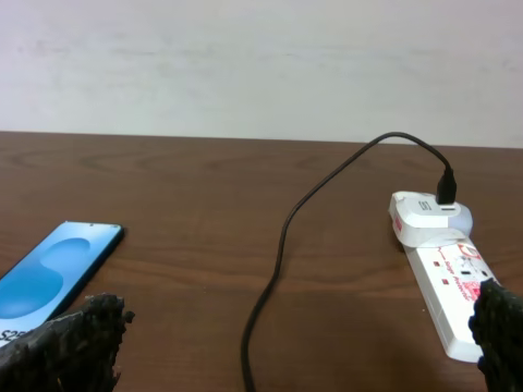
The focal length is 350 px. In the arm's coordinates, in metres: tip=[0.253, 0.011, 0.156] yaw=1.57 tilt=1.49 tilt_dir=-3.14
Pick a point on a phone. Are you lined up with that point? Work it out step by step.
Phone: at (40, 282)
Going straight down, the gripper lands: below the picture
Error right in the picture ~ -0.218 m
Error up in the picture ~ 0.164 m
Picture right, in the arm's axes = (cos(yaw), sin(yaw)) = (cos(1.57), sin(1.57)) = (0.001, 1.000)
Picture up, in the arm's axes = (-sin(yaw), cos(yaw)) = (-1.000, 0.001)
Move = error right * picture right + error up * picture up = -0.218 * (0.001, 1.000) + 0.164 * (-1.000, 0.001) = (-0.164, -0.218) m
Goal = tip + move = (0.253, 0.011) + (-0.164, -0.218) = (0.089, -0.207) m
Distance to move = sqrt((-0.164)**2 + (-0.218)**2) = 0.273 m
Lined up (within 0.02 m)? 0.273 >= 0.02, so no
